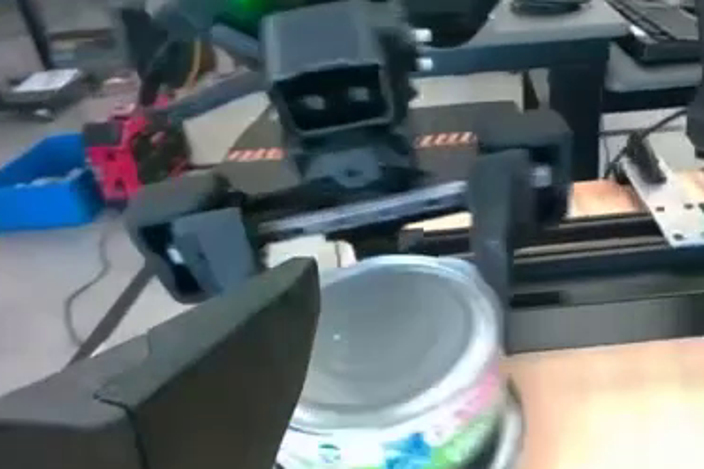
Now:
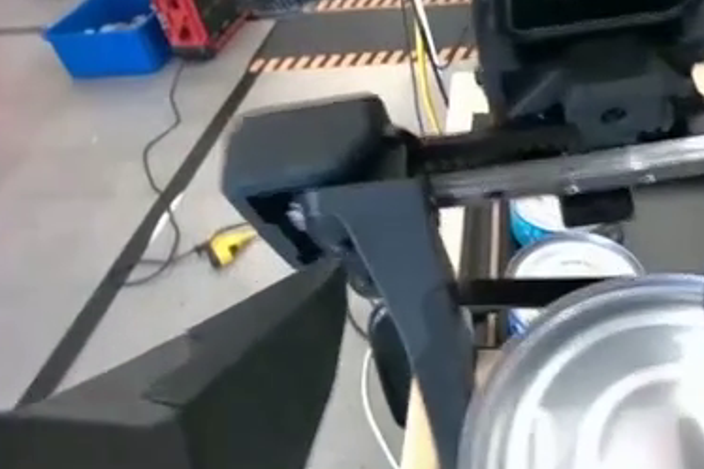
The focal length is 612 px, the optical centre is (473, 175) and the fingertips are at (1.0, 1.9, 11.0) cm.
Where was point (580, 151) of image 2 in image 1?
[348, 201]
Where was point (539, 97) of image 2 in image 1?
[317, 168]
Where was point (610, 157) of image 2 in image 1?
[365, 204]
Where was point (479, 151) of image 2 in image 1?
[287, 204]
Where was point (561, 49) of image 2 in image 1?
[325, 140]
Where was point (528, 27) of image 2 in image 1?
[306, 129]
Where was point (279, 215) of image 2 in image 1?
[162, 249]
